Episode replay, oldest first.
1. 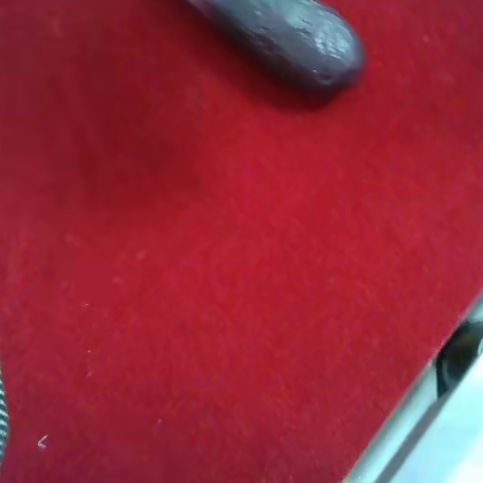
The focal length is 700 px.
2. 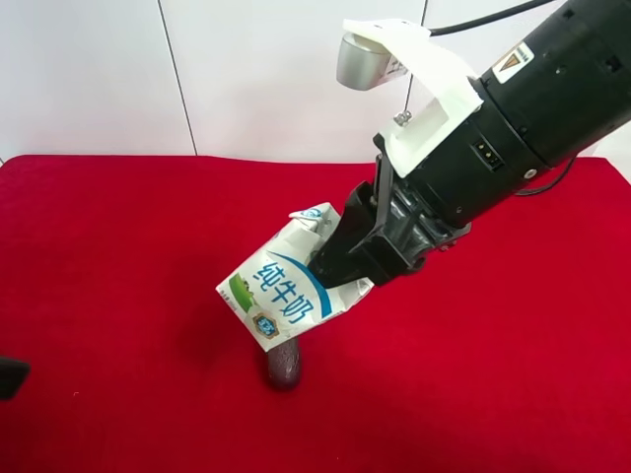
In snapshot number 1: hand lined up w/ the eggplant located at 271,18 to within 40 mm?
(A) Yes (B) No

(A)

